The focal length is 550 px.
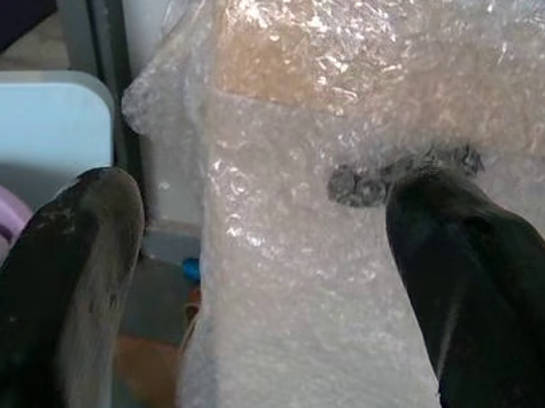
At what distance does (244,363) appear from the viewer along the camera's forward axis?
314mm

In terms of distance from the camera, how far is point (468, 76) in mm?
176

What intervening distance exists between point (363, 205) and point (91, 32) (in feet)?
2.265

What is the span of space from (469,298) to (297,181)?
143 millimetres

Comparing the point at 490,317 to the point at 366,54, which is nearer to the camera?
the point at 490,317

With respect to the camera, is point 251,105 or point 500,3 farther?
point 251,105

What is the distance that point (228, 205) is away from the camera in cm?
23.6

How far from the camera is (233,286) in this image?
0.267 m

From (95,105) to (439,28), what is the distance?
358 mm

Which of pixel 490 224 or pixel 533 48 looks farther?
pixel 533 48

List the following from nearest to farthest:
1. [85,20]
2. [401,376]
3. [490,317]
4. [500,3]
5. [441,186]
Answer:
[490,317] < [441,186] < [500,3] < [401,376] < [85,20]

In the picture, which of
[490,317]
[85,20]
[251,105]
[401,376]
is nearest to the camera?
[490,317]

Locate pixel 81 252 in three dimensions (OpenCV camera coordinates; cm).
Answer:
(-2.5, 0.6, 7.0)

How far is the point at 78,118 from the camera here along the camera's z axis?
46.7cm

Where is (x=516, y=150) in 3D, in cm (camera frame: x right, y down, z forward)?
(7.9, -1.8, 18.3)

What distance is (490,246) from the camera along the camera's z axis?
7.4cm

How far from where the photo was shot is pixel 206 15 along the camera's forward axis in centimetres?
19.9

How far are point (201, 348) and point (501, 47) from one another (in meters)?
0.241

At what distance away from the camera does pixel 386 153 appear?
197 mm

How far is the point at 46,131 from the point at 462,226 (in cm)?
45.9

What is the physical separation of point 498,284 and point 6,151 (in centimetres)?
49.0

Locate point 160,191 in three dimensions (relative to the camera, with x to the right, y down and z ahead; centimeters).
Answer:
(-21.5, -2.4, 102.5)

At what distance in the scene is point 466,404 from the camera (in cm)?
8.0
